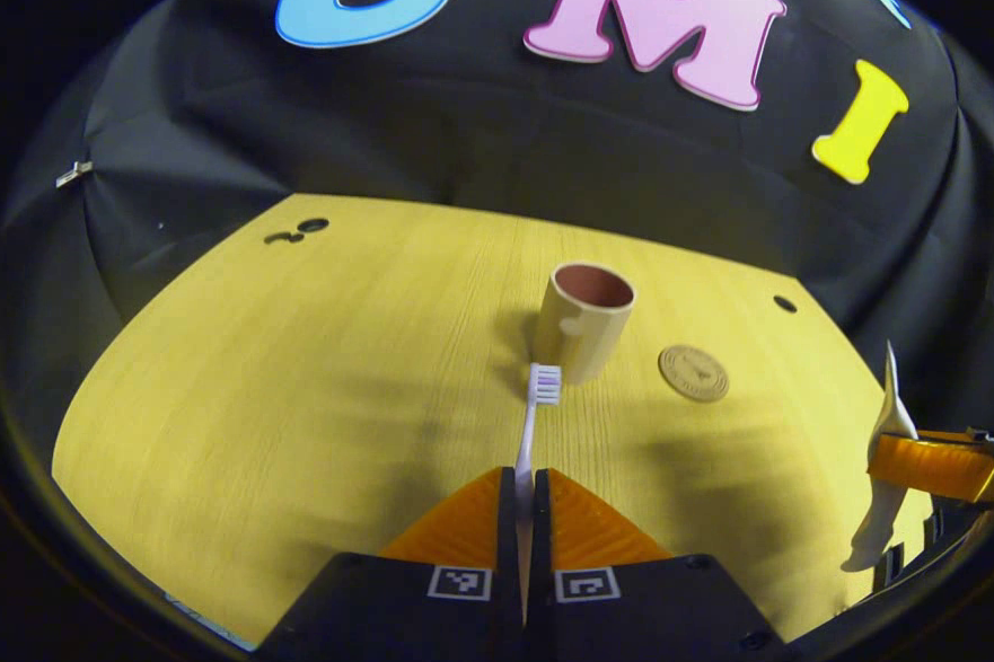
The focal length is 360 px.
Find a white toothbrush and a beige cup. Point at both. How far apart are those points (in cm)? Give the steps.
White toothbrush: at (543, 394), depth ≈ 16.9 cm
Beige cup: at (592, 326), depth ≈ 28.6 cm
Gap across the image ≈ 5.6 cm
Depth gap = 28.6 - 16.9 = 11.7 cm
Straight-line distance = √(gap across the image² + depth gap²) = √(5.6² + 11.7²) = 13.0 cm
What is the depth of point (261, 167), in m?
0.464
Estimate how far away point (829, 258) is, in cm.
59.5
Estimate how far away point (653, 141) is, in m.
0.459
